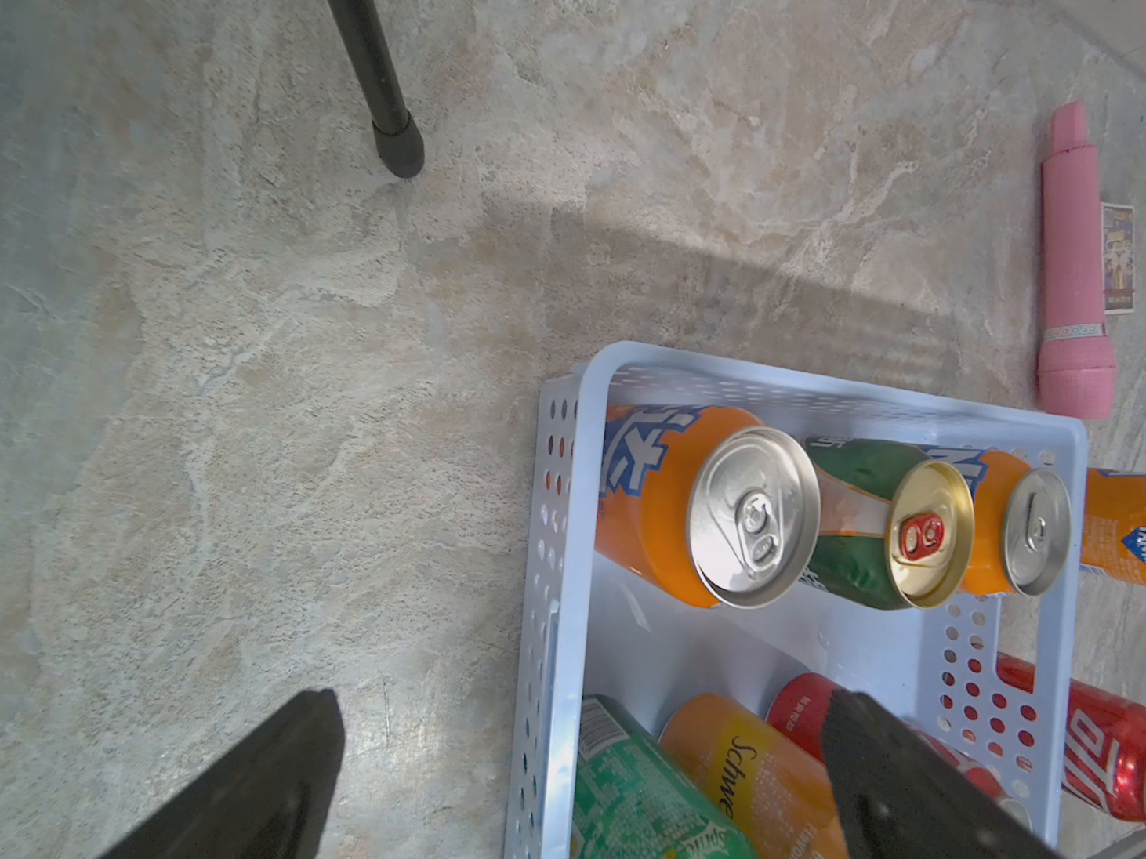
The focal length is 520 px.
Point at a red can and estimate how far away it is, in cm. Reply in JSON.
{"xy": [1126, 752], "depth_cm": 30.9}
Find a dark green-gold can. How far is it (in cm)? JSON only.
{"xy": [890, 559], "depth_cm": 19.4}
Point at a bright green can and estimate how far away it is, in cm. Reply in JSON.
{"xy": [644, 814], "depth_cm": 18.8}
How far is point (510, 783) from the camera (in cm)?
25.0
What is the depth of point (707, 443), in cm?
16.3
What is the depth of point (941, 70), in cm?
37.5
